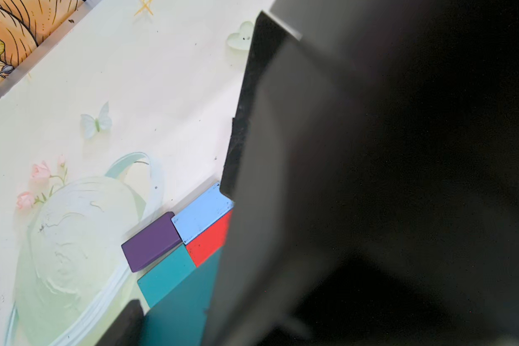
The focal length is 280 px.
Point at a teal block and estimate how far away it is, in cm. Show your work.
Position in the image: (174, 268)
Edges: (143, 295), (189, 256)
Span in pixels = √((189 - 143)² + (295 - 256)²) = 60 px
Real span ≈ 5.9 cm
Distance from the camera = focal length × real span / span in pixels = 280 × 5.9 / 60 = 27.5 cm
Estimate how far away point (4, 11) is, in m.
0.342
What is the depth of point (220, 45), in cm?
31.8
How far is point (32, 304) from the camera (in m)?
0.324
